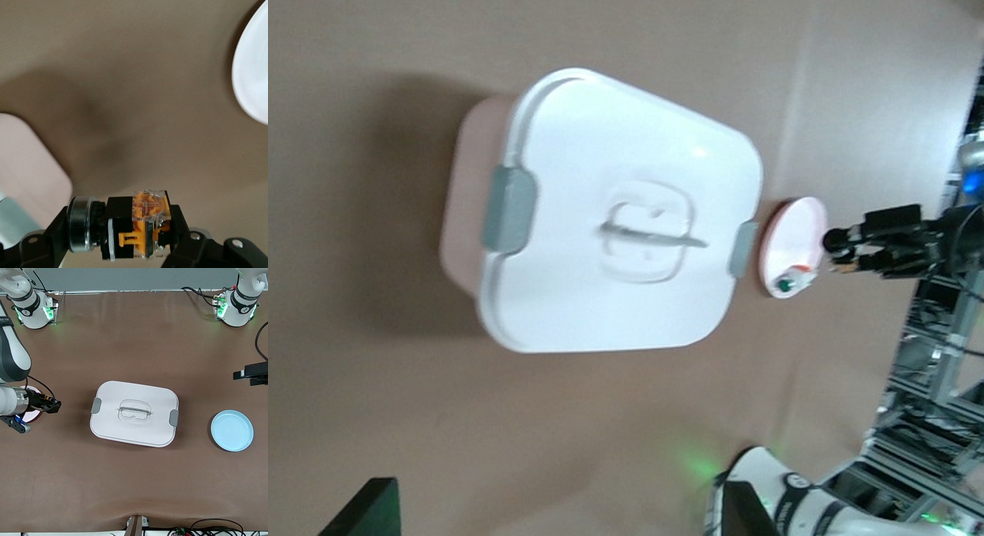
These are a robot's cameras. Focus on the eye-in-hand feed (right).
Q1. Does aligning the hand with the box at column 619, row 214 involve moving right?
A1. yes

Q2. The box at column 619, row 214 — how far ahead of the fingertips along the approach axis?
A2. about 339 mm

